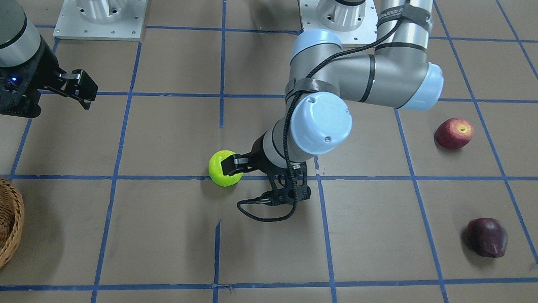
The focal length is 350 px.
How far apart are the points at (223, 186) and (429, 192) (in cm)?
50.2
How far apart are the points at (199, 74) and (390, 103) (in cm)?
59.6
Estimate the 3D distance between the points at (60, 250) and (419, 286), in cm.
76.8
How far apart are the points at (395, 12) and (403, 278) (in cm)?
55.9
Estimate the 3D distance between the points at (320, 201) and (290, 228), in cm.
9.9
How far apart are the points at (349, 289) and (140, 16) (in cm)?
94.1
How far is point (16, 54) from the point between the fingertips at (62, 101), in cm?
19.8
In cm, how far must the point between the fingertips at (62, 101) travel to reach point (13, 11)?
24.6
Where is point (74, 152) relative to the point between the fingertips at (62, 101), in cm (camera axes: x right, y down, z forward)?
-8.9, 10.9, 22.6
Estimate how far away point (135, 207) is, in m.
0.806
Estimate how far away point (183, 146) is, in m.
0.895
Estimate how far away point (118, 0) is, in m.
1.051
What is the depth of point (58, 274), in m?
0.733
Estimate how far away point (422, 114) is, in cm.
97.2
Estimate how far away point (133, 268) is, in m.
0.744
